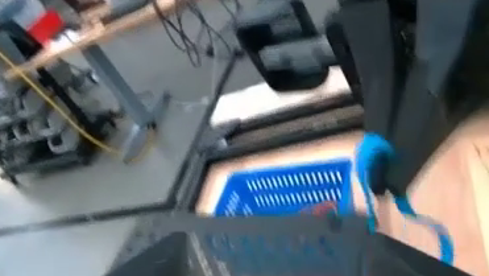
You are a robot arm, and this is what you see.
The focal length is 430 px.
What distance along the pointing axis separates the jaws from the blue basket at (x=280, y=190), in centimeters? 37.0 cm
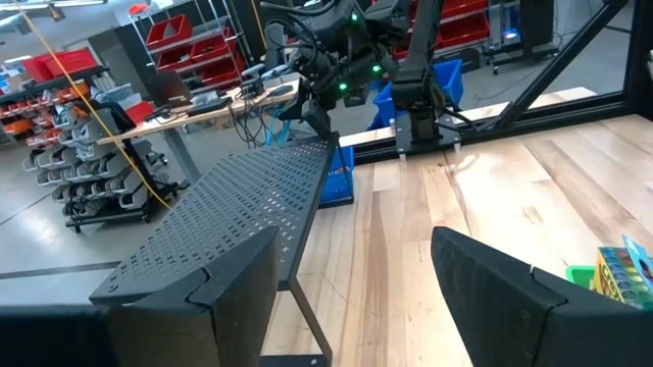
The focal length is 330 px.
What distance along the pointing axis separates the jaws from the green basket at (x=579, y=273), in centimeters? 14.9 cm
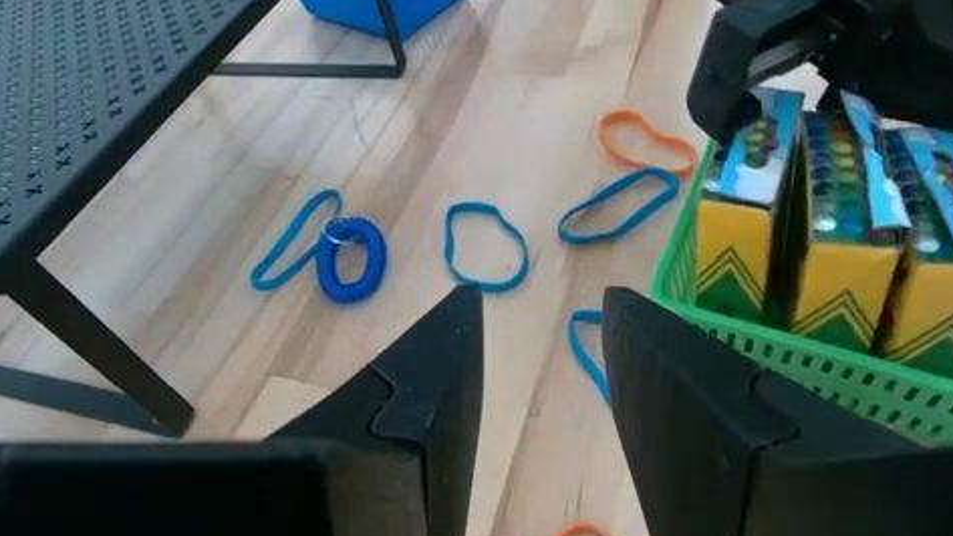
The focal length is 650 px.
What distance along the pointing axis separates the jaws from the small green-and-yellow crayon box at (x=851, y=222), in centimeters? 8.5 cm
